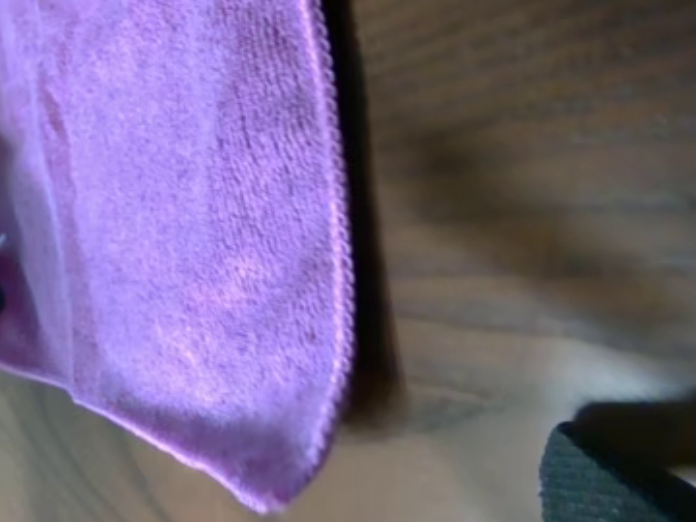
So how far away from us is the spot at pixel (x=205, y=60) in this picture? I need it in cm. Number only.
14.6
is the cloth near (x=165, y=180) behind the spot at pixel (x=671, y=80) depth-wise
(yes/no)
yes
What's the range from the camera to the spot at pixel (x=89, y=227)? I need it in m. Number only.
0.216
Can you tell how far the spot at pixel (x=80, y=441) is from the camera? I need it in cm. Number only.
27.8
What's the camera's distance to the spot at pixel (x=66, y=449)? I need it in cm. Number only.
29.6
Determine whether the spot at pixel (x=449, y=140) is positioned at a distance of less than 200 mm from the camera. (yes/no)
yes
